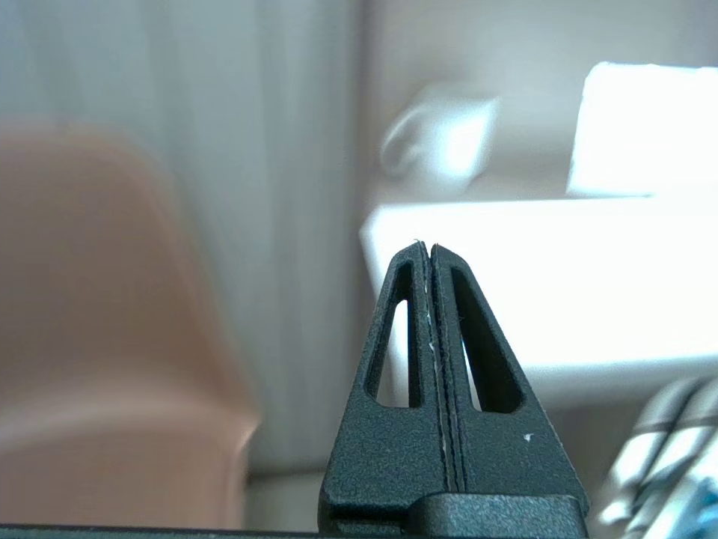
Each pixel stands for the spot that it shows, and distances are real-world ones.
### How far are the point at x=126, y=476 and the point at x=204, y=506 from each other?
0.129 m

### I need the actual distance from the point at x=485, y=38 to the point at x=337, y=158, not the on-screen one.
0.235 m

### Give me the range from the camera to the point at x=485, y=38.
0.583 m

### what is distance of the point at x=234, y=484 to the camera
0.722 m

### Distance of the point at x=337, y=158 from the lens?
0.657 m

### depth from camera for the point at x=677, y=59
0.596 m

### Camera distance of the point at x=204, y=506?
0.684 m

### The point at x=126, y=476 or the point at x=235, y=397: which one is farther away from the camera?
the point at x=235, y=397

